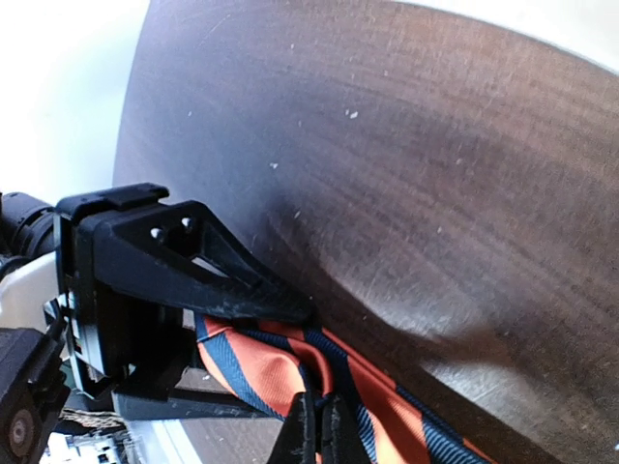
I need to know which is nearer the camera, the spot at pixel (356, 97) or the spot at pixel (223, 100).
The spot at pixel (356, 97)
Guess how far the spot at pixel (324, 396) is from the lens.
9.3 centimetres
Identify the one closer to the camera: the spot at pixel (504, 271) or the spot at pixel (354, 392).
The spot at pixel (504, 271)
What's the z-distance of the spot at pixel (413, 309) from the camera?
9.4 centimetres
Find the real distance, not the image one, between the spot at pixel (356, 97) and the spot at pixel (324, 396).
10.0 centimetres
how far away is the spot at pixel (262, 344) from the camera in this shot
11.1 centimetres
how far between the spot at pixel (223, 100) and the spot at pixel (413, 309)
15.8 centimetres
